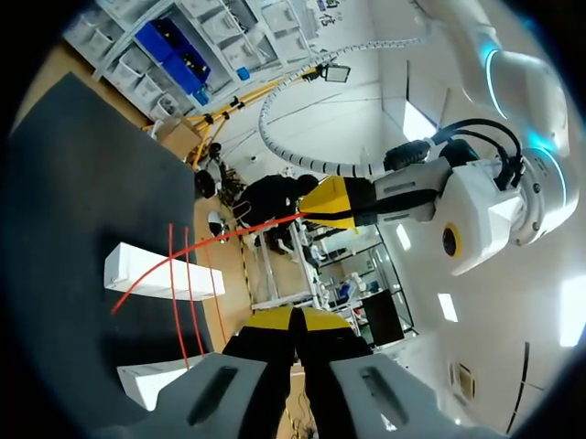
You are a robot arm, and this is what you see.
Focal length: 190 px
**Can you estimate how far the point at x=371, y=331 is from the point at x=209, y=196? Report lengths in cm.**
221 cm

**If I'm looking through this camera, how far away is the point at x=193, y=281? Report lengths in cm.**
36 cm

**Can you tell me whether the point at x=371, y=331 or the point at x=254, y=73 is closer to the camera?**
The point at x=254, y=73

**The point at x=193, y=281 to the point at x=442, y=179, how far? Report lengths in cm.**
44 cm

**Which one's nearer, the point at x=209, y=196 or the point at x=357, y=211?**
The point at x=357, y=211

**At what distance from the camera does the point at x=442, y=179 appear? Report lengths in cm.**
11 cm

